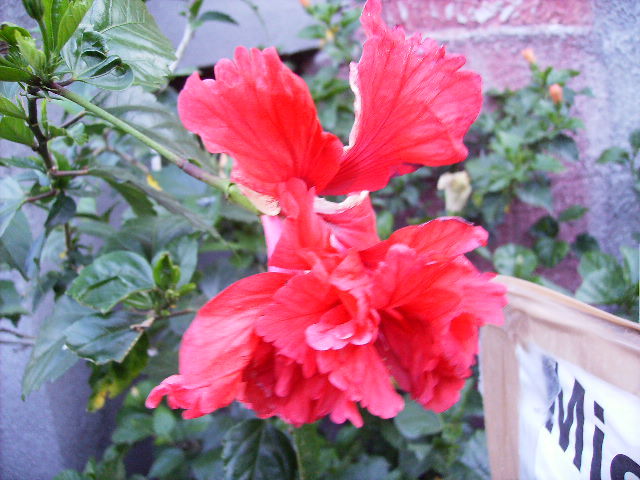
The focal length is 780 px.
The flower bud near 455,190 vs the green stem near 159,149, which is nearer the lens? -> the green stem
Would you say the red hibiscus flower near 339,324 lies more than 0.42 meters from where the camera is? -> no
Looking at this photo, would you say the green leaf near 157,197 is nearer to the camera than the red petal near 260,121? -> no
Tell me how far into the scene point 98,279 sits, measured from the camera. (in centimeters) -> approximately 31.1 centimeters
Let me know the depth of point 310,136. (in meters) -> approximately 0.210 meters
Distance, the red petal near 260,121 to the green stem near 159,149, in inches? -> approximately 1.6 inches
